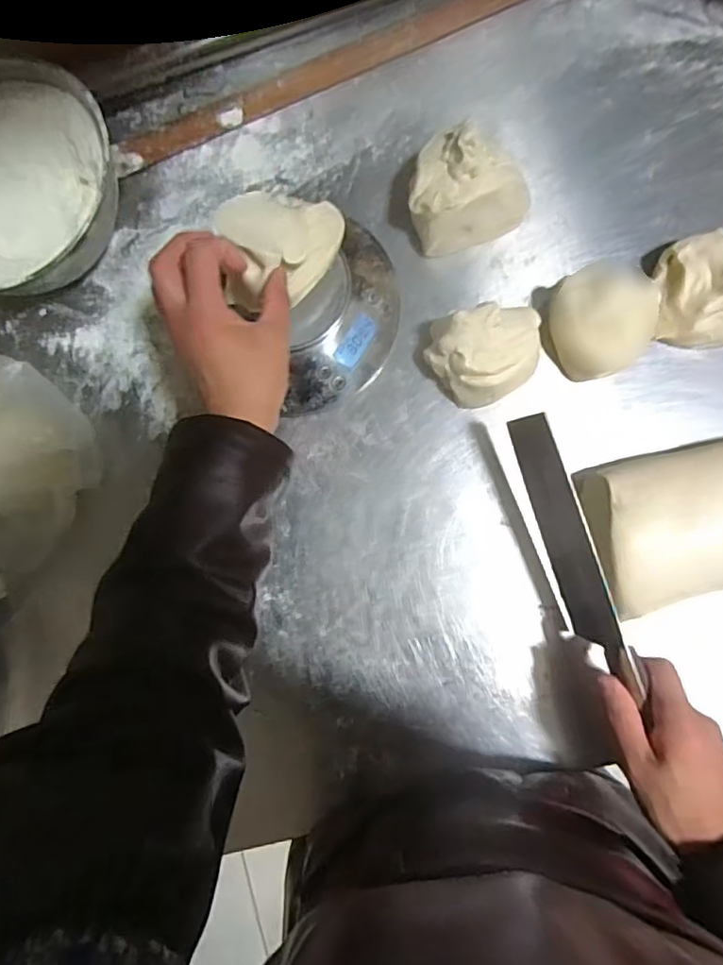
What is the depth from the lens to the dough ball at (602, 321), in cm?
49.1
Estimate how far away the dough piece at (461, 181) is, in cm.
50.1
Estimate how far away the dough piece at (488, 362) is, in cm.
49.6
